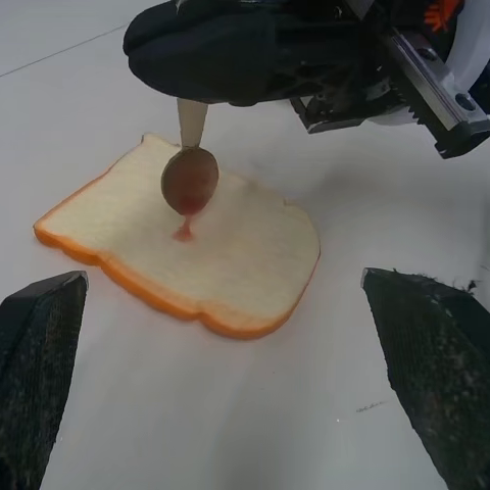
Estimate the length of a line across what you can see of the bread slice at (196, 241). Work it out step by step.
Real size ≈ 14.2 cm
Opposite edges: (83, 187), (302, 292)
Size in the image = √((302 - 83)² + (292 - 187)²) = 243 px
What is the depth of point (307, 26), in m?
0.120
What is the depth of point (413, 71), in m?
0.122
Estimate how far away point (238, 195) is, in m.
0.255
